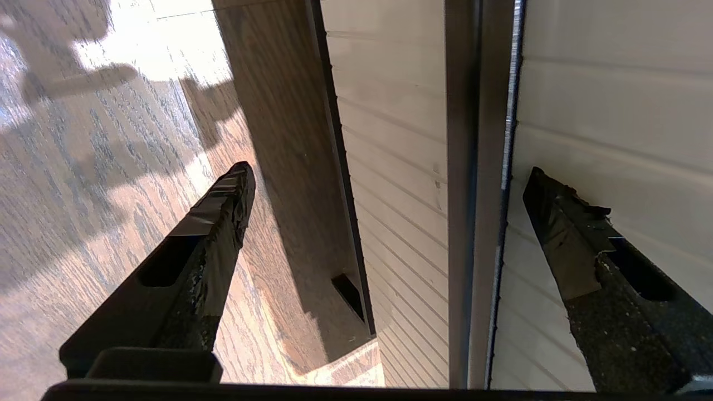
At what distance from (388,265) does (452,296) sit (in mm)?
102

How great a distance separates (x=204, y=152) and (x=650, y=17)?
33.5cm

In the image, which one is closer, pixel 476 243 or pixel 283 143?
pixel 476 243

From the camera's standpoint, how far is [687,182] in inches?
3.36

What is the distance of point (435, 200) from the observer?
0.607ft

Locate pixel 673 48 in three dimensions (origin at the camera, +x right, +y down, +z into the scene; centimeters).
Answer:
(7.0, -3.4, 7.8)

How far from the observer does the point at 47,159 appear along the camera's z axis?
282 mm

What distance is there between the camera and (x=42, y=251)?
30.4cm

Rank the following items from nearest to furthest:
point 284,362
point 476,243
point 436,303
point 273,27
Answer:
point 476,243
point 436,303
point 273,27
point 284,362

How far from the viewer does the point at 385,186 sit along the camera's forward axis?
235 mm

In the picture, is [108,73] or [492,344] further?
[108,73]

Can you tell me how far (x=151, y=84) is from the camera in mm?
297

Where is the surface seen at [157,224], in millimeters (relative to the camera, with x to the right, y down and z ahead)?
(-194, 21, 343)

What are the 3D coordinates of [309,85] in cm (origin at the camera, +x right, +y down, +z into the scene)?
(-4.9, -11.8, 36.3)

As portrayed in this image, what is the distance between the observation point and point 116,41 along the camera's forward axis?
0.901 ft

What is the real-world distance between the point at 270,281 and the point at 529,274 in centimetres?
34.8

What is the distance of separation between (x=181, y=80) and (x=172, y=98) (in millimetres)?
17

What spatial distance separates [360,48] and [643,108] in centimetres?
14.5

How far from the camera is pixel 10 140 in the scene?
10.51 inches

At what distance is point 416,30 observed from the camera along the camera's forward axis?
150 millimetres

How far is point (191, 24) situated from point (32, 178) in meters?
0.177

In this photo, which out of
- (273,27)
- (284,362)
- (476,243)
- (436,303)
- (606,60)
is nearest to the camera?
(606,60)

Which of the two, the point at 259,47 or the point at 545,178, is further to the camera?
the point at 259,47
